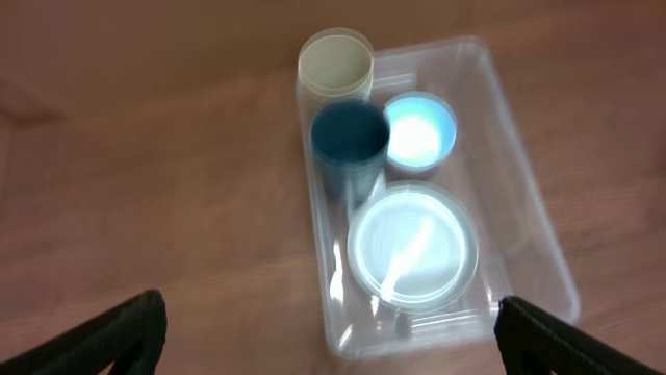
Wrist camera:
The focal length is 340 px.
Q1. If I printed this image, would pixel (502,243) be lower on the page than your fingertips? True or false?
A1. false

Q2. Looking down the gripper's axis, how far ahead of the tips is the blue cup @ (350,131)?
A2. 0.330 m

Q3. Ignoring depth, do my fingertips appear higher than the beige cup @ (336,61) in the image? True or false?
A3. false

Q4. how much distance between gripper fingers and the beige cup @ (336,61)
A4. 0.395 m

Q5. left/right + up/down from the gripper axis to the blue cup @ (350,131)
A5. right by 0.019 m, down by 0.047 m

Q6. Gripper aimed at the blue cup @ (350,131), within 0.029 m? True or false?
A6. false

